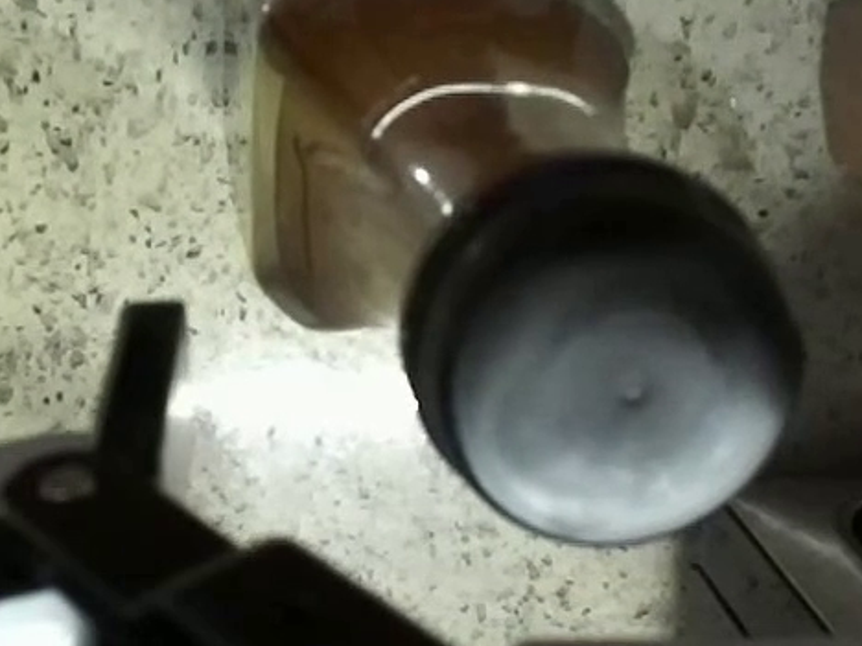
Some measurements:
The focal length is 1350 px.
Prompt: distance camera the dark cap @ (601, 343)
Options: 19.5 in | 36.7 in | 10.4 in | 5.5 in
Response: 5.5 in

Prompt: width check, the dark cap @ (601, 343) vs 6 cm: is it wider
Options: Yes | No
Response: No

